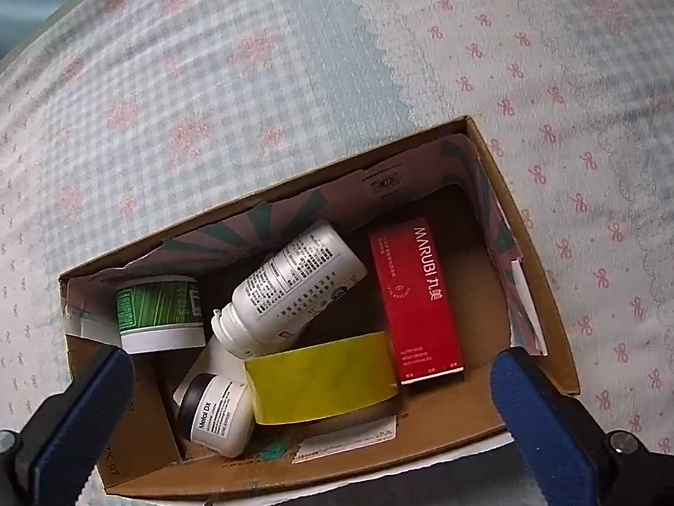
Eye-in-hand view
Operator: Let me check the distance from the red carton at (406,261) to the white bottle at (296,283).
Robot: 2.9 inches
Operator: Planning a pinch grasp on the white bottle at (296,283): how wide is it?
Robot: 1.8 inches
Operator: Tell me how wide the red carton at (406,261) is.
Robot: 1.6 inches
Operator: Please, the length of the red carton at (406,261)?
Robot: 4.0 inches
